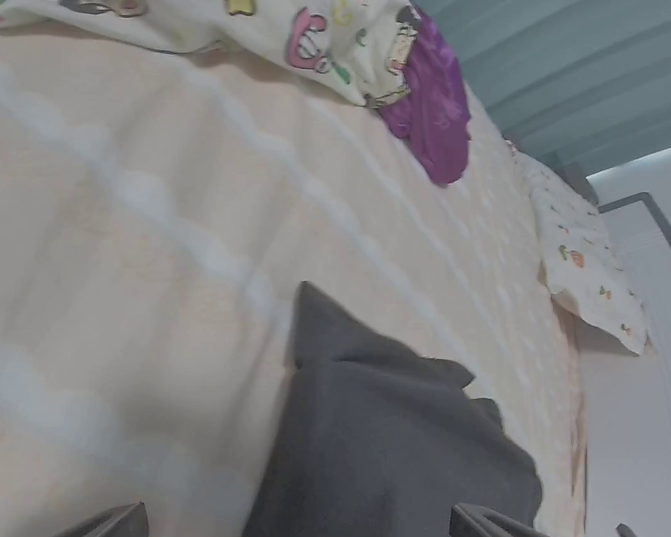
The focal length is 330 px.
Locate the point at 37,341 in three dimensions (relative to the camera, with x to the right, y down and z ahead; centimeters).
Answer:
(-8.4, 1.6, 7.0)

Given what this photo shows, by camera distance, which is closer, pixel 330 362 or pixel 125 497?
pixel 125 497

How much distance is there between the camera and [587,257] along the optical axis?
744 mm

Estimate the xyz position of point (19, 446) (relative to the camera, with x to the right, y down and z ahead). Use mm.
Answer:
(-84, 42, 55)

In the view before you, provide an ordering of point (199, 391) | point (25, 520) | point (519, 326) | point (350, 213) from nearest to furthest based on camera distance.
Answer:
point (25, 520), point (199, 391), point (350, 213), point (519, 326)

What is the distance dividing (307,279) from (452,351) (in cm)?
14.9

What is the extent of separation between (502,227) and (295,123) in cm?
44.9

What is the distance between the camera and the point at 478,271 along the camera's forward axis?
0.357 meters

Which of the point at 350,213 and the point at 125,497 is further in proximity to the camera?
the point at 350,213

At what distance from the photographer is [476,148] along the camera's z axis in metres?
0.613

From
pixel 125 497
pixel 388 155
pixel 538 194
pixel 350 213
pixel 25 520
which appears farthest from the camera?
pixel 538 194

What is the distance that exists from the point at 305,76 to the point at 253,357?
18.7 centimetres

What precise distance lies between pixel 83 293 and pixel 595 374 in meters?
1.063

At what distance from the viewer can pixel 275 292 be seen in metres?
0.142

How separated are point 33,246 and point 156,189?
5.1cm

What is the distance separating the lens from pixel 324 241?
0.178 metres

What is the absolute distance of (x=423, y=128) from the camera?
31.8cm

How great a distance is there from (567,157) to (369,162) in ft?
5.460

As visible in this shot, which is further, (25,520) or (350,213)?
(350,213)

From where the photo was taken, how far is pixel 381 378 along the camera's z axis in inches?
5.37

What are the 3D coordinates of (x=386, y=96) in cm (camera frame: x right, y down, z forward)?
(4.4, -14.5, 27.4)

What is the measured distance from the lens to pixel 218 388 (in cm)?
10.6

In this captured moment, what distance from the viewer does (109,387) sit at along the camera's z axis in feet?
0.263
